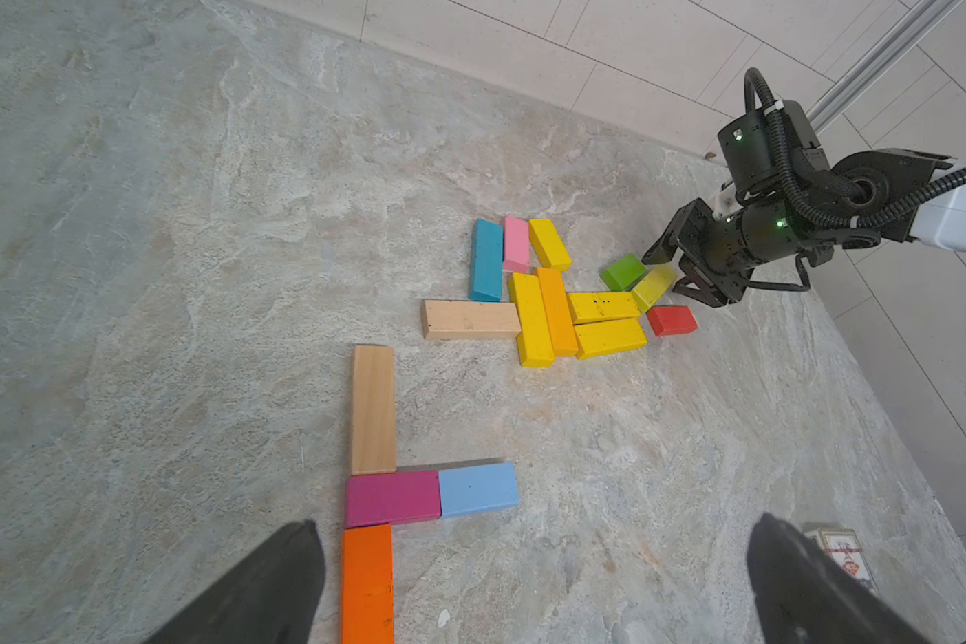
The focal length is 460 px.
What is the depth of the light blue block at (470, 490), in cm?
32.9
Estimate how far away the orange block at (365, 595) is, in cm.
25.7
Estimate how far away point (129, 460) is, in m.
0.255
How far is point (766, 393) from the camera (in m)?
0.543
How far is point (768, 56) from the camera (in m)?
0.735
